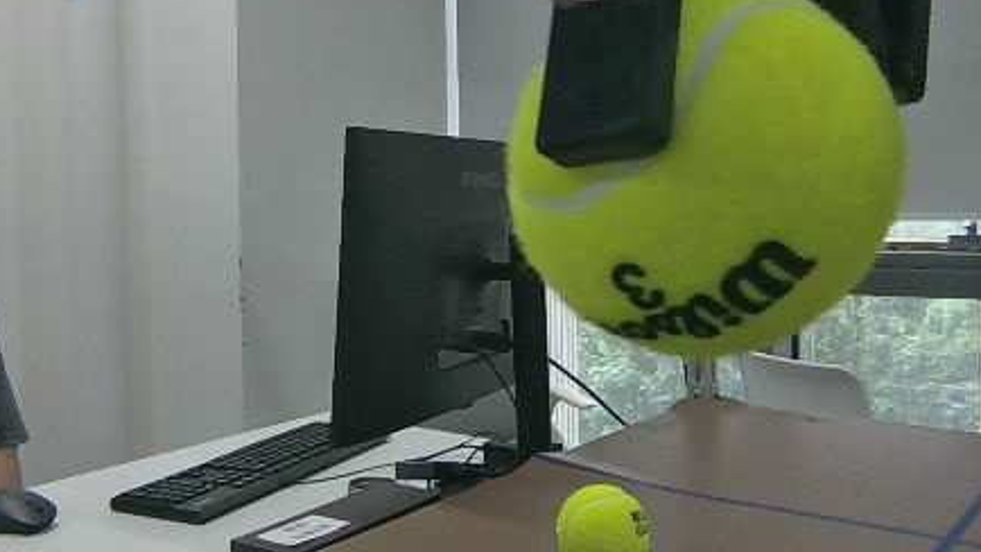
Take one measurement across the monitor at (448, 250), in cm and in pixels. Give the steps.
Physical span ≈ 31.6 cm
Opposite edges: (441, 412), (453, 137)
Apparent span = √((453 − 441)² + (412 − 137)²) = 275 px
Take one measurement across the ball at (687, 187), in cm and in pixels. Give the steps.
Physical span ≈ 7.7 cm
Opposite edges: (543, 276), (877, 72)
Apparent span = √((877 − 543)² + (276 − 72)²) = 391 px
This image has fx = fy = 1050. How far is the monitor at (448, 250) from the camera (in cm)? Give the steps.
Depth = focal length × physical span / apparent span = 1050 × 31.6 / 275 = 120.7 cm
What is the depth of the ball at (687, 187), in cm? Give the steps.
Depth = focal length × physical span / apparent span = 1050 × 7.7 / 391 = 20.7 cm
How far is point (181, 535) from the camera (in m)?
1.189
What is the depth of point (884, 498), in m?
0.942
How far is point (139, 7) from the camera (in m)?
2.532
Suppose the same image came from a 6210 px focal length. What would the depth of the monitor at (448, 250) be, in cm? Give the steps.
Depth = focal length × physical span / apparent span = 6210 × 31.6 / 275 = 713.6 cm
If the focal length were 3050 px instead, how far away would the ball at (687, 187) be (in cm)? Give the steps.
Depth = focal length × physical span / apparent span = 3050 × 7.7 / 391 = 60.1 cm
